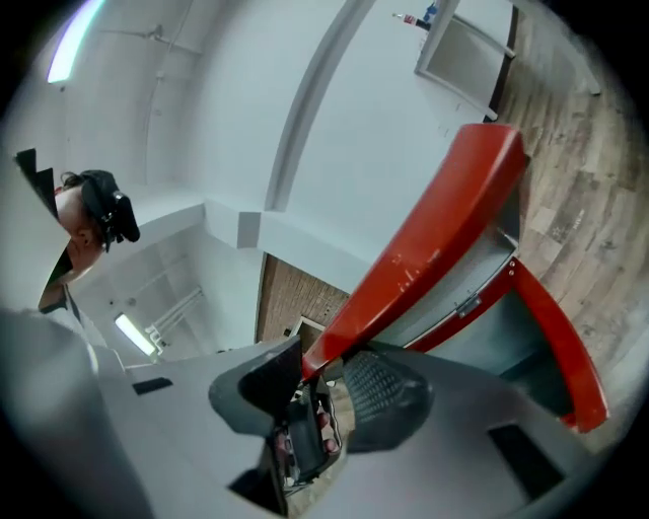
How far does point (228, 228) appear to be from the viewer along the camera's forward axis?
1.345m

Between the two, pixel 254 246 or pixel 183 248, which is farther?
pixel 183 248

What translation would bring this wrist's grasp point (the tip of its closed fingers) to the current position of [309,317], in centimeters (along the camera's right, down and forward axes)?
(-19.0, 74.8, 204.8)

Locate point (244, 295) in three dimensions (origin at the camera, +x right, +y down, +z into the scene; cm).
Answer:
(-117.6, 49.1, 213.2)

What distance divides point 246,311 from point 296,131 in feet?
8.322

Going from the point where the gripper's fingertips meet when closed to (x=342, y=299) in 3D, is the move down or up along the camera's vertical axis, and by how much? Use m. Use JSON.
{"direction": "down", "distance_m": 0.393}

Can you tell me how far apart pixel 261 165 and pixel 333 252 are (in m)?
1.004

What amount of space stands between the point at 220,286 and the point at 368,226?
237.3 centimetres

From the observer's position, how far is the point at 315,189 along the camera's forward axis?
1.272 metres

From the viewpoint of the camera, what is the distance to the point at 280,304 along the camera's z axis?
2.191m

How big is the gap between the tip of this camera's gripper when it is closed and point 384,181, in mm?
1309

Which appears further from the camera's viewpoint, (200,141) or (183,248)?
(183,248)

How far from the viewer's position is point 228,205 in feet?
4.093

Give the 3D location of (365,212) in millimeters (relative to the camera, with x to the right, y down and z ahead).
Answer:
(363, -435, 1257)

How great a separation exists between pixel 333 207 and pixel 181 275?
2904 millimetres

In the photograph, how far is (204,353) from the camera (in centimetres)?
359.0

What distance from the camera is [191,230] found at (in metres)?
1.827

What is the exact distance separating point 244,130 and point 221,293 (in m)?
2.377

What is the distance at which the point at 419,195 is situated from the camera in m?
1.060

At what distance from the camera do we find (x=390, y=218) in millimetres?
1219

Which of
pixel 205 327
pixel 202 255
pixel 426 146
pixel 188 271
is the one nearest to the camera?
pixel 426 146

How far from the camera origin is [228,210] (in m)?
1.246

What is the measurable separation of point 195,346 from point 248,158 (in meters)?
4.661

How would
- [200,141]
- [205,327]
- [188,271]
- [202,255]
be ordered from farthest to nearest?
[205,327]
[188,271]
[202,255]
[200,141]

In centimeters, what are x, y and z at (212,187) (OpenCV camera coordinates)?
(-121.8, -83.5, 137.0)

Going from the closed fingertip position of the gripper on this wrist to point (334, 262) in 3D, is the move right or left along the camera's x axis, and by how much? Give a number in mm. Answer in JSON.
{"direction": "right", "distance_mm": 105}

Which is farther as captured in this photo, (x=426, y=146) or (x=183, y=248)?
(x=183, y=248)
